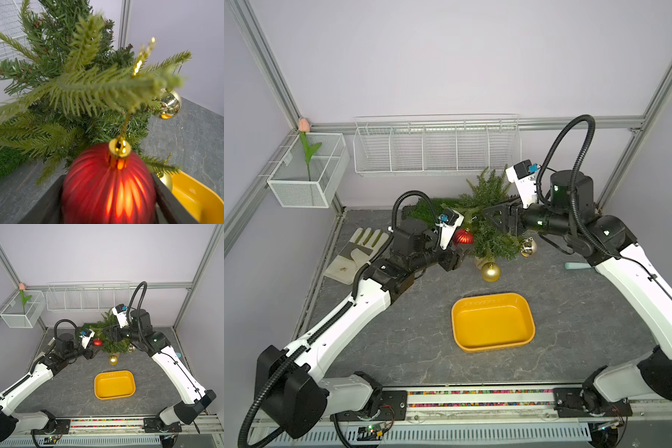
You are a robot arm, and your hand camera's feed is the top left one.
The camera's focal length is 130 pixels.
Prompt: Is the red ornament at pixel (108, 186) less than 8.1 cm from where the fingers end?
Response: Yes.

